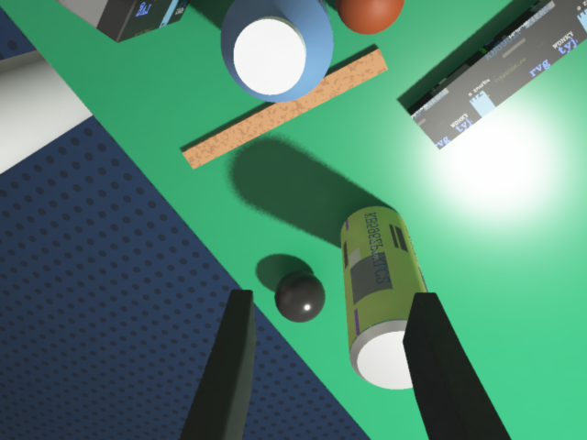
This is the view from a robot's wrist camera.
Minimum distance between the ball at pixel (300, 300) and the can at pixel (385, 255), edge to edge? approx. 1.2 inches
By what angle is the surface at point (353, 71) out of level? approx. 0 degrees
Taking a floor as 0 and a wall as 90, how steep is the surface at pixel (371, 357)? approx. 0 degrees
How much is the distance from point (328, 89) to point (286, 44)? approx. 4.6 inches
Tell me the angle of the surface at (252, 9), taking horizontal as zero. approx. 57 degrees
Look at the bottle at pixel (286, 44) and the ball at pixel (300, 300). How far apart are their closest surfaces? approx. 6.1 inches
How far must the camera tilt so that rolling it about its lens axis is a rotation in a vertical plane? approx. 60 degrees
